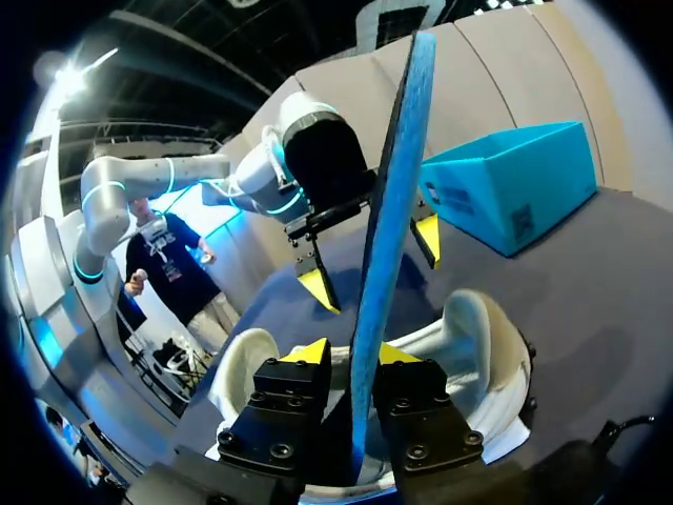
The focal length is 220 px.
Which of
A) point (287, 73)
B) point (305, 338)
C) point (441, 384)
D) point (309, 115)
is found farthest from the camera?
point (287, 73)

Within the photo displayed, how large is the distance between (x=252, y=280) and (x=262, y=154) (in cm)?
201.5

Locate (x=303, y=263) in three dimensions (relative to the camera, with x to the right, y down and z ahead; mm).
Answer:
(-41, 4, 187)

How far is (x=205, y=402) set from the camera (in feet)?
0.933

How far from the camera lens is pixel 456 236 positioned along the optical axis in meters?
0.396

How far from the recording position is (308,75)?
1.200m

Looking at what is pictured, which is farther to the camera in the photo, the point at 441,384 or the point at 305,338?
the point at 305,338

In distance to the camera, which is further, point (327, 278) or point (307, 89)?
point (307, 89)

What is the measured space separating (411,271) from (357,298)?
0.106m

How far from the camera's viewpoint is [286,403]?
0.212 ft

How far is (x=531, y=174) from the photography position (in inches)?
8.36

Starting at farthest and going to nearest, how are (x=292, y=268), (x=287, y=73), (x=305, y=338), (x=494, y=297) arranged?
(x=287, y=73) > (x=292, y=268) > (x=305, y=338) > (x=494, y=297)

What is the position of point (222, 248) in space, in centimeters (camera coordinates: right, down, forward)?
(-126.5, -9.8, 190.8)

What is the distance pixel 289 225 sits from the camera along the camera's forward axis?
8.52 inches

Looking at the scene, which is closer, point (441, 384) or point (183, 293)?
point (441, 384)

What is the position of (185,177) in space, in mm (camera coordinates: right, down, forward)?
(-458, -225, 454)

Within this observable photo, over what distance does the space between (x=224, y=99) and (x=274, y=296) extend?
5.904 metres

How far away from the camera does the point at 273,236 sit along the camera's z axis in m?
1.963

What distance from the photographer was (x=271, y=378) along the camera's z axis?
0.073 metres

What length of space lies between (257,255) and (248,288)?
15.81 inches

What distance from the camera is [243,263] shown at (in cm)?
201.1

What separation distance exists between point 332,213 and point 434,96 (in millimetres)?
1762

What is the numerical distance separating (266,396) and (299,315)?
386 mm
